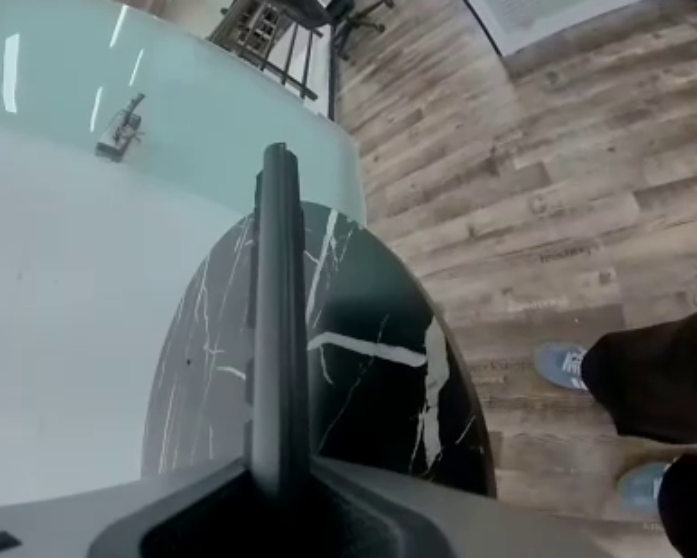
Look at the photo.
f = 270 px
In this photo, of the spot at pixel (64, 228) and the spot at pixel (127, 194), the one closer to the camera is the spot at pixel (64, 228).
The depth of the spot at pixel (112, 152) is 20.3 inches.
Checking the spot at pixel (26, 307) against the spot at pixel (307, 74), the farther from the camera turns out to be the spot at pixel (307, 74).
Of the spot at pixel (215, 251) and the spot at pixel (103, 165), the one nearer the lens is the spot at pixel (215, 251).
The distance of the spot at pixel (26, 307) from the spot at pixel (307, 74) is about 100.2 inches.
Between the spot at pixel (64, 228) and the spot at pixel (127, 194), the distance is 8.5 inches.
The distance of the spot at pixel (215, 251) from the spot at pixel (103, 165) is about 22.5 inches.
